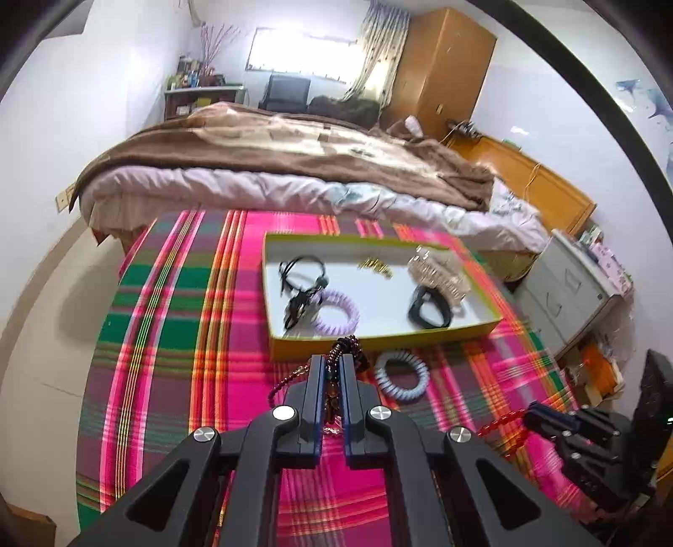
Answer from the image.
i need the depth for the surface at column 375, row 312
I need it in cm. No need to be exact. 28 cm
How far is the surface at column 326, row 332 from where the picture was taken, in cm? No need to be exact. 24 cm
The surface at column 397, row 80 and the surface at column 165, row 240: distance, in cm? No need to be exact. 278 cm
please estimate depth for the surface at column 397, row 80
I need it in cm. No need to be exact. 189 cm
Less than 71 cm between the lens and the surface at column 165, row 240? yes
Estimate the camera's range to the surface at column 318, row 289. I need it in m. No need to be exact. 0.27 m
